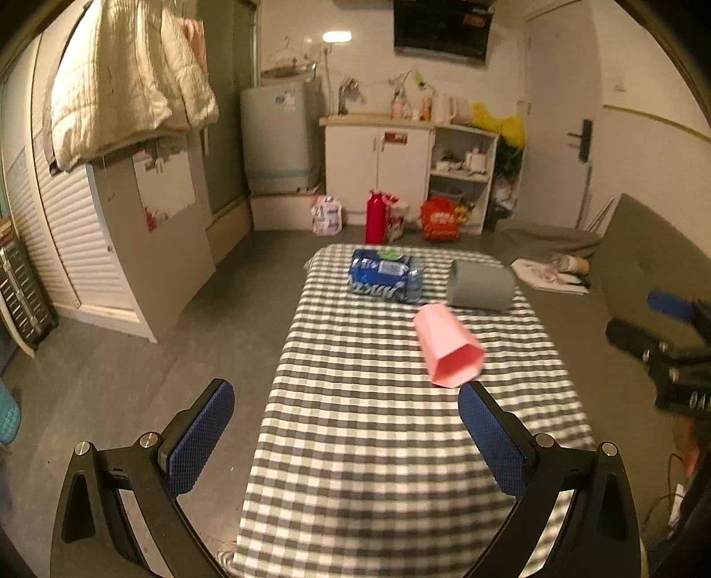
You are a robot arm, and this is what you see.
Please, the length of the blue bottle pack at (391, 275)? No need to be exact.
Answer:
11 cm.
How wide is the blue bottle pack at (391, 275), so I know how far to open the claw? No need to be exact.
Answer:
7 cm.
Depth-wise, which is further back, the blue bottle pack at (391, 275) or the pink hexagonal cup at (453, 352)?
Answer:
The blue bottle pack.
